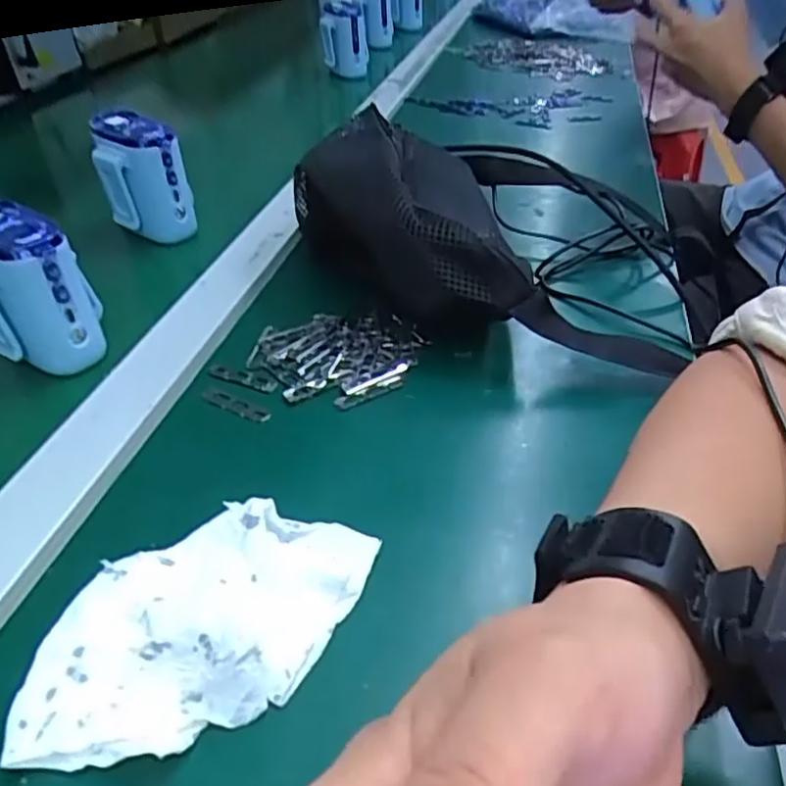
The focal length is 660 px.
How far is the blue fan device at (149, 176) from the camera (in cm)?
50.0
